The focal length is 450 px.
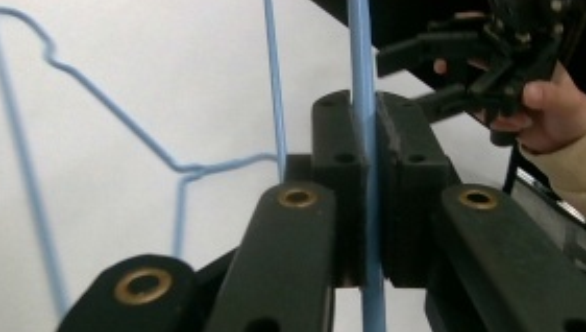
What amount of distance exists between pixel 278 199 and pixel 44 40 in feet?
1.326

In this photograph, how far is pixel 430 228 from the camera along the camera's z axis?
0.278 feet

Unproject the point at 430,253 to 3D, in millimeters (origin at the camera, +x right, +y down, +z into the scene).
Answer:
(27, 17, 87)

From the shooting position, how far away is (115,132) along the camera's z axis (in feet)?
1.218

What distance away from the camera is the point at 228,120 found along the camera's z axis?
423mm

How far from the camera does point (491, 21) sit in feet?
1.134

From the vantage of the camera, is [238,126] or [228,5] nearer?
[238,126]

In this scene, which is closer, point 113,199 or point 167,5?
point 113,199

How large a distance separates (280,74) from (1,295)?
31.8 cm

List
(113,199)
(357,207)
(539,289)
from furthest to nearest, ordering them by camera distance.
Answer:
(113,199), (357,207), (539,289)

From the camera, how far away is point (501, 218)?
0.233ft

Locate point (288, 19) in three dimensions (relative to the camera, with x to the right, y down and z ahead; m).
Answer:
(-0.004, -0.180, 0.563)

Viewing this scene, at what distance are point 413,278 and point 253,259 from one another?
0.041 meters

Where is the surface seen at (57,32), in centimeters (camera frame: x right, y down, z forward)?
(-20.6, -11.7, 41.9)

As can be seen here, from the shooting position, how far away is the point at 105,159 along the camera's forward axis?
1.159ft

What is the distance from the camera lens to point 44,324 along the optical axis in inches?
10.66

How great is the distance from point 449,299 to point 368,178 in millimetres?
32

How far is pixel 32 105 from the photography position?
1.188ft

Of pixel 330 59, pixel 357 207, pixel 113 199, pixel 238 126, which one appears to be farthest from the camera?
pixel 330 59

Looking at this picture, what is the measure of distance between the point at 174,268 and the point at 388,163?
0.149 feet

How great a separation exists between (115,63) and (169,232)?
0.177 m

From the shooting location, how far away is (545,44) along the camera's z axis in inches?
12.37

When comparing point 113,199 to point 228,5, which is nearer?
point 113,199
